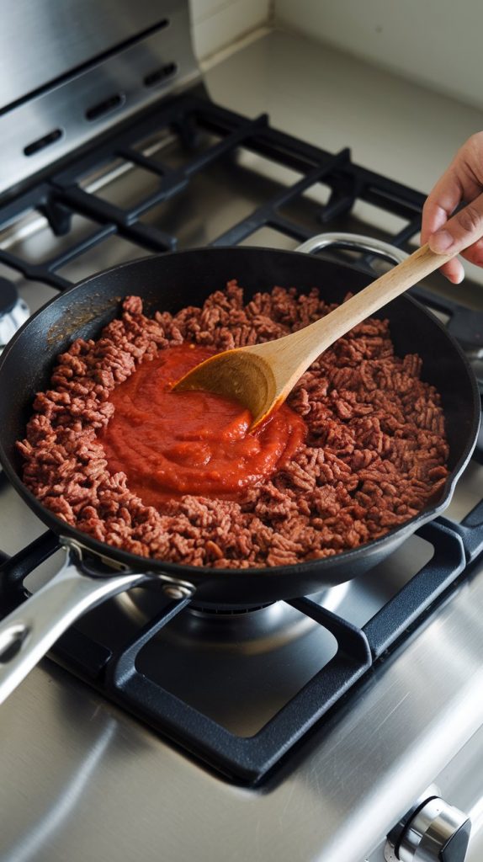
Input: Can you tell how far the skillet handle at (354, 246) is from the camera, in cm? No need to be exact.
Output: Roughly 107 cm from the viewpoint.
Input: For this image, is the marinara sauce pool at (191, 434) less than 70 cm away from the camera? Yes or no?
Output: No
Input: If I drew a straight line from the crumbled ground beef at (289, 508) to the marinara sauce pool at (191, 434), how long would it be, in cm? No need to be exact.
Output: ~8 cm
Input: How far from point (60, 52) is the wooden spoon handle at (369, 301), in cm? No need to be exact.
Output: Around 39 cm.
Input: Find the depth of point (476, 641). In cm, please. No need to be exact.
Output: That's 89 cm.
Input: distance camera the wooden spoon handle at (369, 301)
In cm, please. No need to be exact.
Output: Maybe 95 cm.
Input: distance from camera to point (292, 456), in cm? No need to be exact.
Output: It's 95 cm away.
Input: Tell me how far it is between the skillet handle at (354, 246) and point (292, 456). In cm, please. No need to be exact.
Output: Around 19 cm, point to point.
